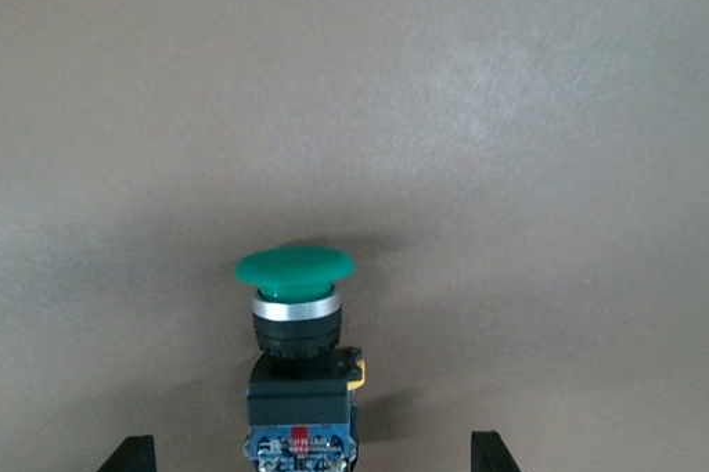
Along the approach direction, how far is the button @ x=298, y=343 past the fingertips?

0.016 m

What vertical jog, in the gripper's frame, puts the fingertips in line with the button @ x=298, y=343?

0.027 m up

